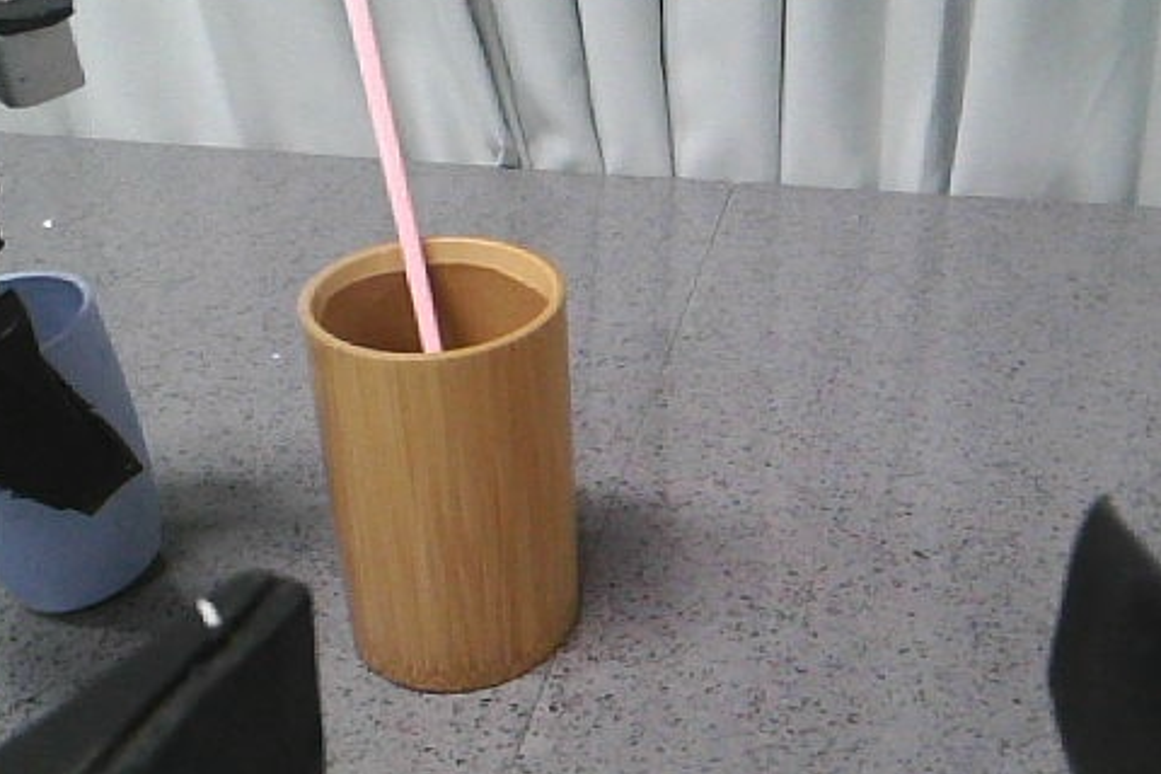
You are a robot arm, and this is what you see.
Looking at this image, is the cup too wide for a gripper whose fingers open to 60 mm? Reply YES or NO.
YES
What 3D move in camera directions (left/right, up/down, forward/back) takes the pale pink chopstick near (417, 296) to the position of the cup near (446, 446)? [mm]
right by 16 mm, down by 45 mm, back by 36 mm
